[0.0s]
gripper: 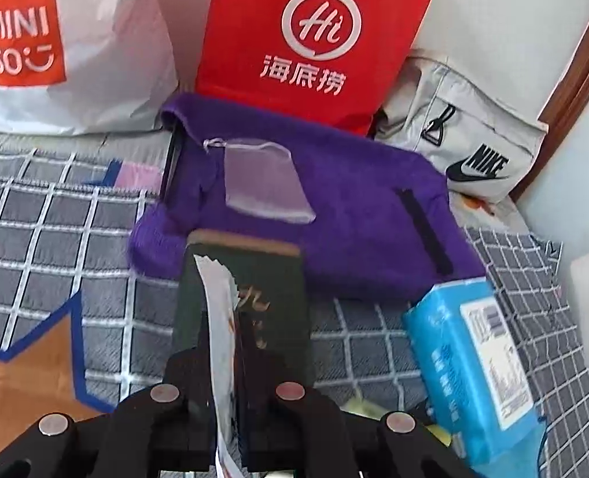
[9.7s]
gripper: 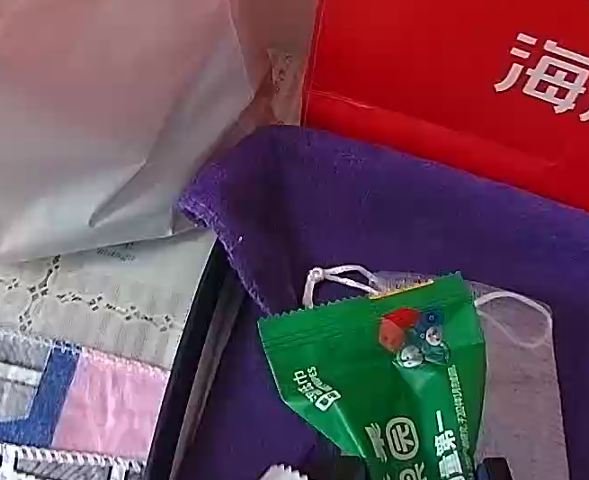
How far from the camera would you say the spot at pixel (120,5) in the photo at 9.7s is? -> 14.3 cm
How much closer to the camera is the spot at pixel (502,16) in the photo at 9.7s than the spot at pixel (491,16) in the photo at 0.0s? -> 28.3 cm
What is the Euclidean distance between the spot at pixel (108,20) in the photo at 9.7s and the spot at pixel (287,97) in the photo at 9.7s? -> 9.8 cm
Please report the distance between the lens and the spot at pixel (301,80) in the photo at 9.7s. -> 22.8 cm
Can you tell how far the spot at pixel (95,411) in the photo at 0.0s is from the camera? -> 17.6 cm
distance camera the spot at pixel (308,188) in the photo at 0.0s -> 37.6 cm
